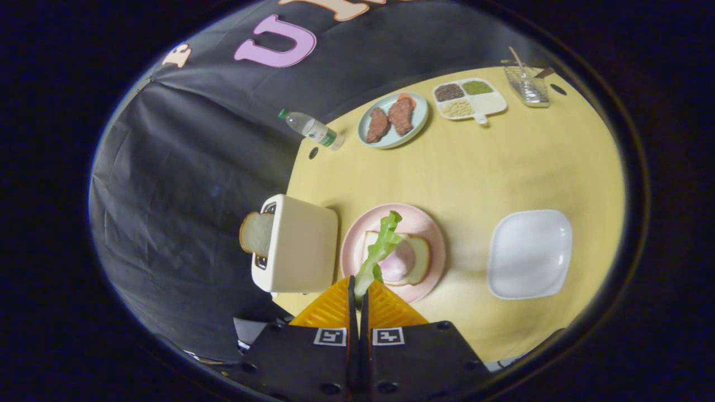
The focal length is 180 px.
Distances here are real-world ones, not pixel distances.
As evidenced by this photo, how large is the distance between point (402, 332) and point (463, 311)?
0.765ft

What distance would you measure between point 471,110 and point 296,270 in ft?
1.686

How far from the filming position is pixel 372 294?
11.3 centimetres

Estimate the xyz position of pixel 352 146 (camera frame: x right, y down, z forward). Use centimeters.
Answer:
(-2.8, -20.8, 50.4)

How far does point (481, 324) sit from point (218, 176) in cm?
99.7

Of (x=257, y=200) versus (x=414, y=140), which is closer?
(x=414, y=140)

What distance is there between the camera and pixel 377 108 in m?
0.458

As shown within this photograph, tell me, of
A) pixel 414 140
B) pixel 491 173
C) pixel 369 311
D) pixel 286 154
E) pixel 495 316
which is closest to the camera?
pixel 369 311

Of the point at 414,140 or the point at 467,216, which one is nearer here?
the point at 467,216

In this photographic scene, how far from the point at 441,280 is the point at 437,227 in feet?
0.327

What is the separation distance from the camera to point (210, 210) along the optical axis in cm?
60.0

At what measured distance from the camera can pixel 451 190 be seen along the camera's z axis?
0.961 feet

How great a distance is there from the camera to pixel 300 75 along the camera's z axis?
47.7 centimetres

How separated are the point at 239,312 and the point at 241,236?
0.779 m

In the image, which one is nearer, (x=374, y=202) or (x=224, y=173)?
(x=374, y=202)

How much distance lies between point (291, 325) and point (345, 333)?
0.027m

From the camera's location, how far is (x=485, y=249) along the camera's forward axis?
22.6cm

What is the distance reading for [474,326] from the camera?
0.183 metres

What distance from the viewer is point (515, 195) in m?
0.215

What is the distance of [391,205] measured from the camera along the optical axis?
1.087ft

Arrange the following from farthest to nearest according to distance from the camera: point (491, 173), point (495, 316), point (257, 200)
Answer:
point (257, 200) > point (491, 173) > point (495, 316)

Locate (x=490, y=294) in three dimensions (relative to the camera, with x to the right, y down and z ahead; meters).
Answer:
(0.191, 0.148, 0.194)

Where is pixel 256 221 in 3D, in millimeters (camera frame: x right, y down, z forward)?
(-205, 29, 314)
